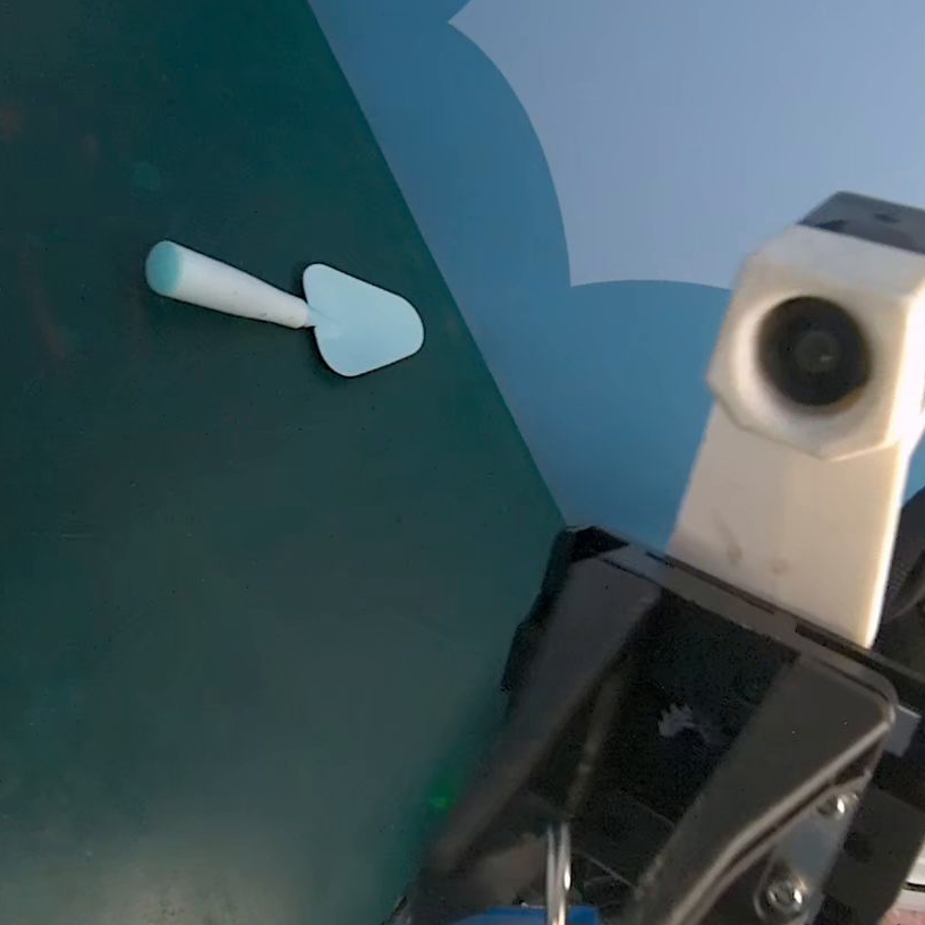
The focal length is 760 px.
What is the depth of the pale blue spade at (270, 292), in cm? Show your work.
Physical size: about 17.7 cm
Opposite edges: (157, 245), (413, 353)
Size in the image = sqrt((413 - 157)^2 + (353 - 245)^2) = 278 px
Depth = focal length * physical size / size in the image = 760 * 17.7 / 278 = 48.4 cm
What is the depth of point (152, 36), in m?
0.448
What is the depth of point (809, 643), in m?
0.162
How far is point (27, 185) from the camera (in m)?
0.363
